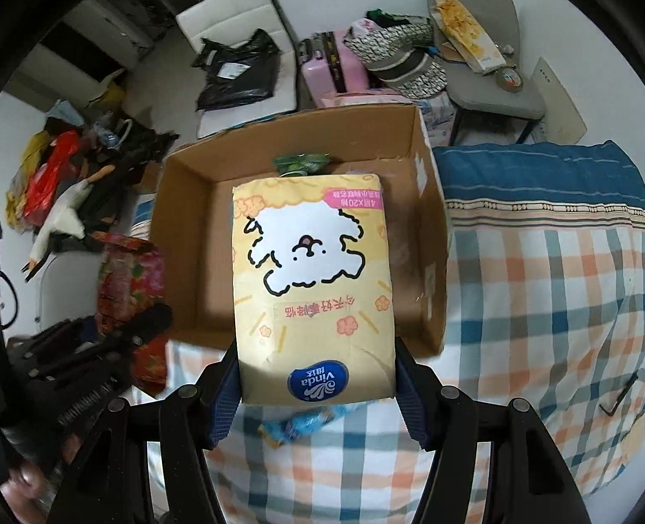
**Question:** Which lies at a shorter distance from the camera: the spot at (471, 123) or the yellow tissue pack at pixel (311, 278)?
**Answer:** The yellow tissue pack at pixel (311, 278)

